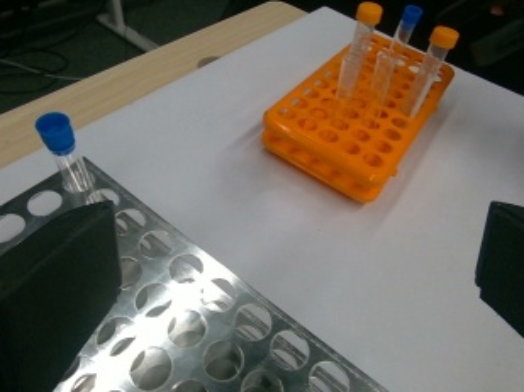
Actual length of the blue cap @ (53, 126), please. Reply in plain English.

About 2.2 cm, I think.

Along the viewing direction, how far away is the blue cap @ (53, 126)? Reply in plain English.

Approximately 18.9 cm.

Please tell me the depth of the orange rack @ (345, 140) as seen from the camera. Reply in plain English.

The camera is 32.9 cm from the orange rack @ (345, 140).

